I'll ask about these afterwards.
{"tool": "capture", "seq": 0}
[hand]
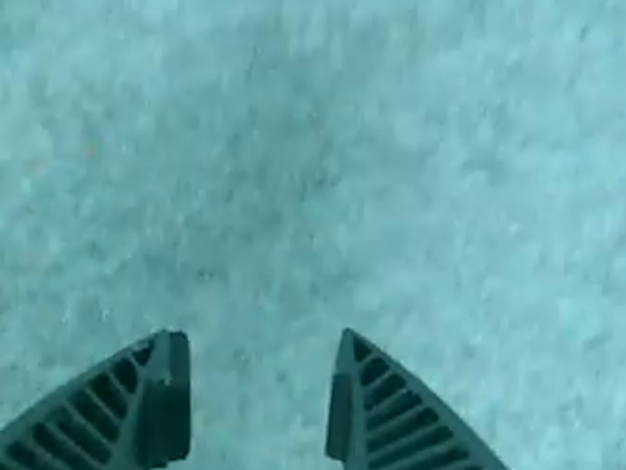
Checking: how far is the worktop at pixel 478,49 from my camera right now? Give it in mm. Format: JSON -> {"result_mm": 345}
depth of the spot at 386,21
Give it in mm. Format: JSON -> {"result_mm": 334}
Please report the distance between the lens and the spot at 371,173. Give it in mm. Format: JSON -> {"result_mm": 318}
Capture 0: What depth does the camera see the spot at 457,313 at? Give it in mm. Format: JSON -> {"result_mm": 317}
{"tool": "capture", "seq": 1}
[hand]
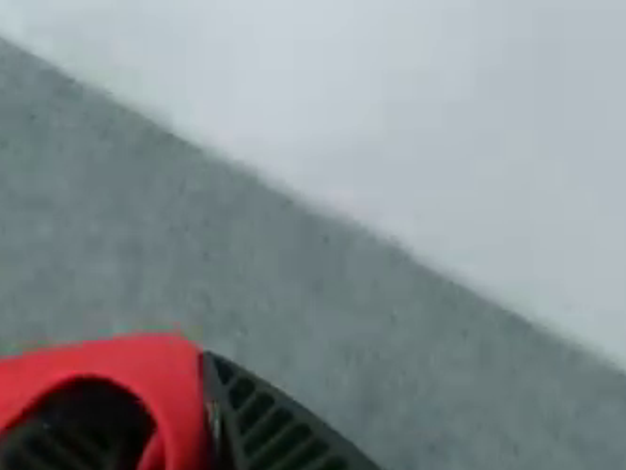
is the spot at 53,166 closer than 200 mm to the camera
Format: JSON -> {"result": false}
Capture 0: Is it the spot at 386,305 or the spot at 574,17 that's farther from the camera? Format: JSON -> {"result": "spot at 574,17"}
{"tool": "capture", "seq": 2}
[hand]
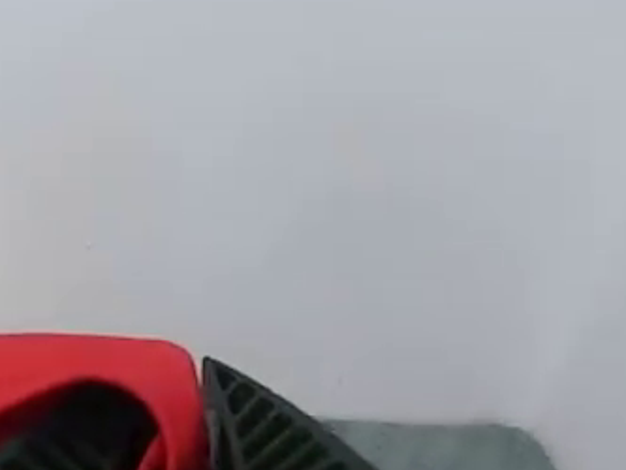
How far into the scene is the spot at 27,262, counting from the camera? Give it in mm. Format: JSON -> {"result_mm": 595}
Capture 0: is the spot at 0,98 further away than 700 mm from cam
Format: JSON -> {"result": false}
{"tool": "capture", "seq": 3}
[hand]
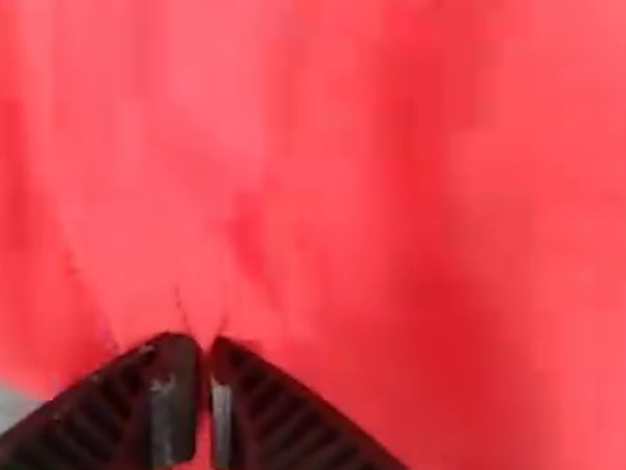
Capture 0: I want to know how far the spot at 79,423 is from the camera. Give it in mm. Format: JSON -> {"result_mm": 108}
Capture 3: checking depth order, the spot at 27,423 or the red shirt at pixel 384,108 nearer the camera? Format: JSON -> {"result": "spot at 27,423"}
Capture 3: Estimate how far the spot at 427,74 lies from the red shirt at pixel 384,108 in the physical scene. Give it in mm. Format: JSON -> {"result_mm": 8}
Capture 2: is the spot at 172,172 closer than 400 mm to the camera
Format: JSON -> {"result": false}
